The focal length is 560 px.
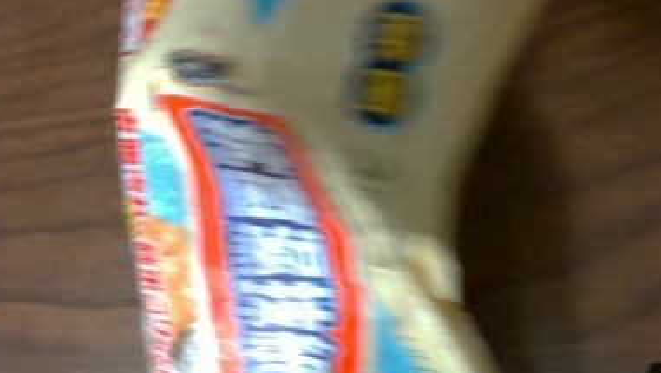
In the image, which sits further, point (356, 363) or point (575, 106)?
point (575, 106)

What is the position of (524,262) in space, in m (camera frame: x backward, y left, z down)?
(-0.165, -0.058, 0.023)

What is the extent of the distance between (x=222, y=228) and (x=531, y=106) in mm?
91

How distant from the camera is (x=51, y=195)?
0.20 m

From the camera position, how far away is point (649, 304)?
0.519 ft

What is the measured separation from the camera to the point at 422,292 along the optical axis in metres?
0.11

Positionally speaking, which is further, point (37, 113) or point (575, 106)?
point (37, 113)

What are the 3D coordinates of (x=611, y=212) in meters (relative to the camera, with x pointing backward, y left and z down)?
(-0.157, -0.079, 0.007)

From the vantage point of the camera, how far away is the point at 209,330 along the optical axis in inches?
5.67

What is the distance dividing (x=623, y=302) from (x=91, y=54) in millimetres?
183

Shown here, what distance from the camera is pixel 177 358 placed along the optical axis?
0.15m

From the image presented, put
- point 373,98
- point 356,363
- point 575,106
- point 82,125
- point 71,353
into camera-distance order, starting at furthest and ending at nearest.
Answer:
point 71,353, point 82,125, point 575,106, point 356,363, point 373,98

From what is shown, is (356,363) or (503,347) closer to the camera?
(356,363)

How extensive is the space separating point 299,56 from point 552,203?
0.304 feet

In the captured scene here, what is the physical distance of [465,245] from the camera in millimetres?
169

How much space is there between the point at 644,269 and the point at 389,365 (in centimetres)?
8.5

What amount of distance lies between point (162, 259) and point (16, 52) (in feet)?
0.34

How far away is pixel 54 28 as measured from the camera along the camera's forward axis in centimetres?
18.9

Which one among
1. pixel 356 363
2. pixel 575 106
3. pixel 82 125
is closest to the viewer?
pixel 356 363

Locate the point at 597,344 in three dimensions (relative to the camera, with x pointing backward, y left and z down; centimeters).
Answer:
(-16.4, -8.0, 4.7)

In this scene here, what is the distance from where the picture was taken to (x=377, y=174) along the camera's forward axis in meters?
0.11

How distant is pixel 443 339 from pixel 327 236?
0.03 meters

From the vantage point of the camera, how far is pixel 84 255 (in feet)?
0.67
